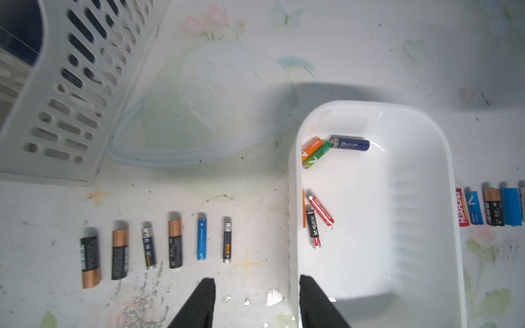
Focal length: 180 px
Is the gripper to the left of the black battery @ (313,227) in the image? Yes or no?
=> yes
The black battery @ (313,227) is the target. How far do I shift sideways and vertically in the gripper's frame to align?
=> 66 mm to the right, 66 mm down
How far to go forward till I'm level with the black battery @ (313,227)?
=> 104 mm
